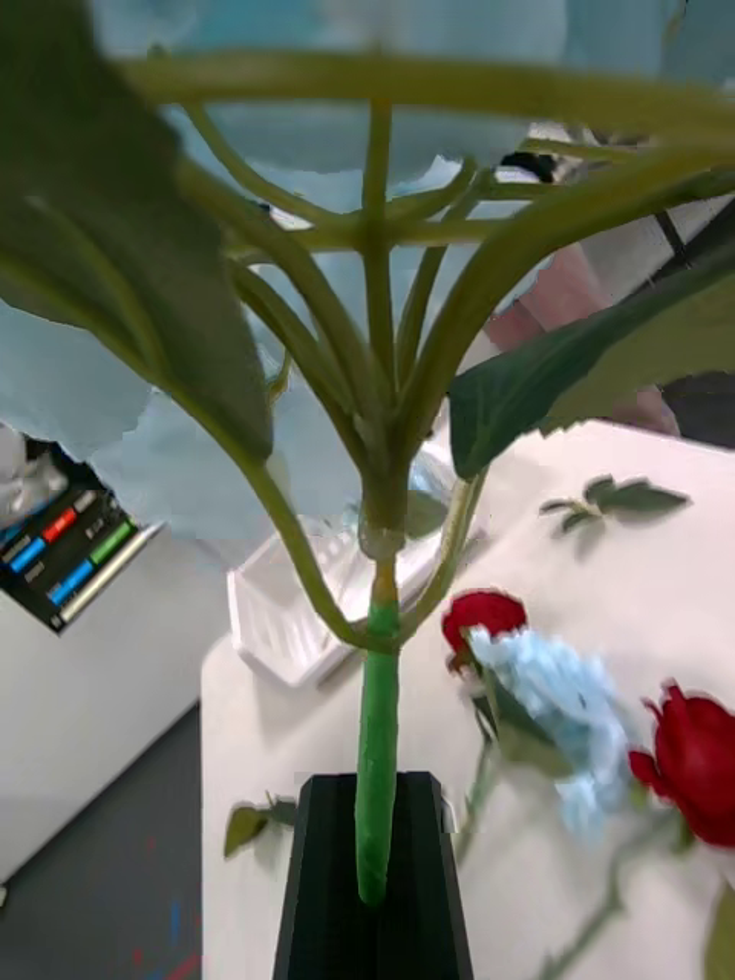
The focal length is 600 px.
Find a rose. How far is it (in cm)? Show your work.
Location: (498, 614)
Endpoints: (447, 641), (510, 597)
Apparent size = √((510 − 447)² + (641 − 597)²) = 77 px
True size ≈ 7.5 cm
Depth = focal length × true size ÷ apparent size = 600 × 7.5 ÷ 77 = 58.4 cm
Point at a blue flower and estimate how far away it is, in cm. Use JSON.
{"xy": [581, 709], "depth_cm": 41.9}
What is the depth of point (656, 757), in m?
0.39
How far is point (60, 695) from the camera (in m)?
2.55
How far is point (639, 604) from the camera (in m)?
0.54
